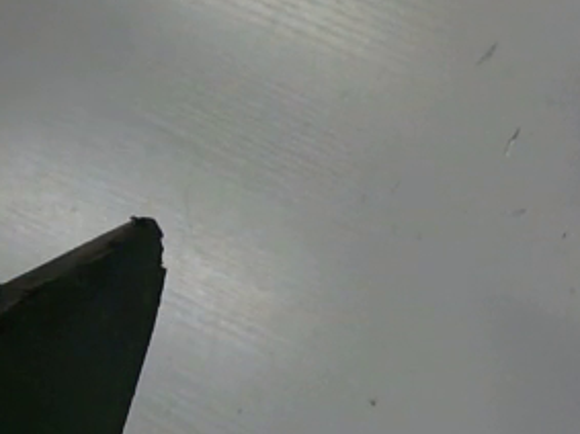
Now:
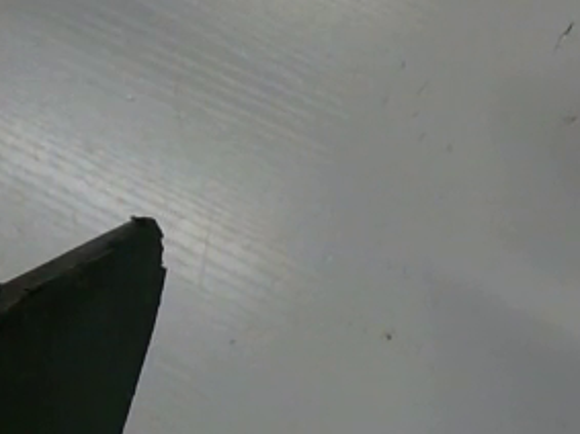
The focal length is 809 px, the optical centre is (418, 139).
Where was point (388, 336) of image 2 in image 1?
[372, 403]
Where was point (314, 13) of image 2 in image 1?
[300, 127]
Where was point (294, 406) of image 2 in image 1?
out of view
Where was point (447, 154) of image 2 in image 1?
[417, 244]
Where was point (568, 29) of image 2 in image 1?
[515, 135]
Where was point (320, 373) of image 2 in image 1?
out of view
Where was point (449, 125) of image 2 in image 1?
[418, 220]
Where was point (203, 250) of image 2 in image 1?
[213, 332]
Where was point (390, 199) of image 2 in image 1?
[370, 284]
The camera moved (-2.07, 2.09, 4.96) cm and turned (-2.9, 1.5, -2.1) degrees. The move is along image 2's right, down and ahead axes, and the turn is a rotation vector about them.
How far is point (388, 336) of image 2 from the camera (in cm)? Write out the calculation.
Same point in image 1: (372, 403)
Lens distortion: small
With the camera's turn undone = (372, 403) rotated by (2.9, -1.5, 2.1) degrees = (343, 357)
Parallax in x = 343 - 388 = -45 px
Pixels from centre = 343 - 418 = -75 px
Depth = (focal length * move right - pixels from centre * move ahead) / parallax = (809 * (-2.07) - (-75) * 4.96) / (-45) = (-1674.63 - (-372)) / (-45) = -1302.63 / (-45) = 28.9 cm
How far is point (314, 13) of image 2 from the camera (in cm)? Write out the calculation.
Same point in image 1: (300, 127)
Lens distortion: small
With the camera's turn undone = (300, 127) rotated by (2.9, -1.5, 2.1) degrees = (279, 81)
Parallax in y = 81 - 13 = 68 px
Pixels from centre = 81 - 139 = -58 px
Depth = (focal length * move down - pixels from centre * move ahead) / parallax = (809 * 2.09 - (-58) * 4.96) / 68 = (1690.81 - (-287.68)) / 68 = 1978.49 / 68 = 29.1 cm
